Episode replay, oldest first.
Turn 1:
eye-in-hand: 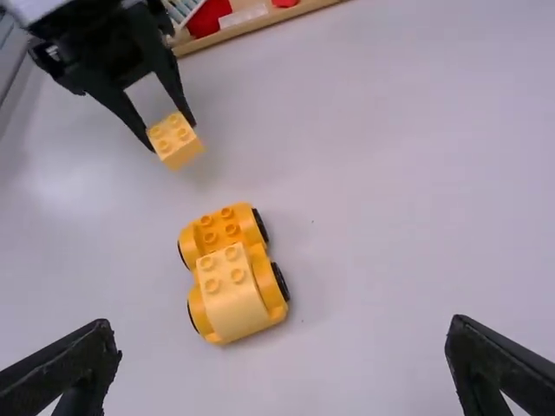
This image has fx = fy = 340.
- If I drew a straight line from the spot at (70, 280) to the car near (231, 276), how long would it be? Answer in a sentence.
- The distance is about 7 in.
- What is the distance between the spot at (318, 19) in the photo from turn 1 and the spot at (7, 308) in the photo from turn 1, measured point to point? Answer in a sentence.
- My estimate is 18 in.
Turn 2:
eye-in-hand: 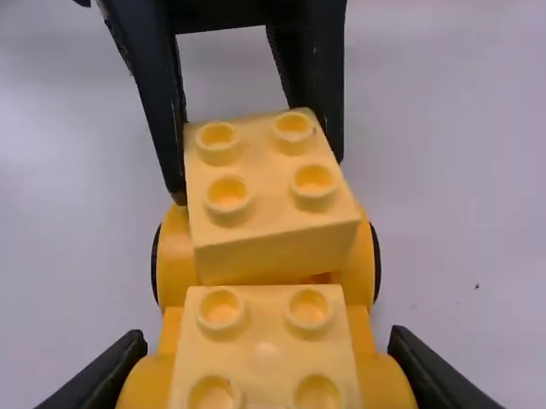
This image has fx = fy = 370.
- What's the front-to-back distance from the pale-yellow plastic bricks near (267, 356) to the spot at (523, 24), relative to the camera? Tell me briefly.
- About 8 in further away.
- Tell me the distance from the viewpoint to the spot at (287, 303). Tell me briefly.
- Approximately 3 in.
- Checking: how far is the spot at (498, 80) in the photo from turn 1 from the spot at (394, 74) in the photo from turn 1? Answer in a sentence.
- It's about 4 in.
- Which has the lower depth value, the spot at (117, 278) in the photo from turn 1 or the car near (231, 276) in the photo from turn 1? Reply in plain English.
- Going with the car near (231, 276) in the photo from turn 1.
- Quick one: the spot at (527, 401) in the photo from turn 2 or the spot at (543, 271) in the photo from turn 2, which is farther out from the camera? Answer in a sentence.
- My answer is the spot at (543, 271) in the photo from turn 2.
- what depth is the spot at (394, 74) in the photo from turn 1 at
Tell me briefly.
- About 13 in.
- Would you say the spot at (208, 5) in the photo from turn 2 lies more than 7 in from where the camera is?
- No.
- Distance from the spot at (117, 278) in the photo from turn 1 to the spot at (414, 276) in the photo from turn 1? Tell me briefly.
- ~9 in
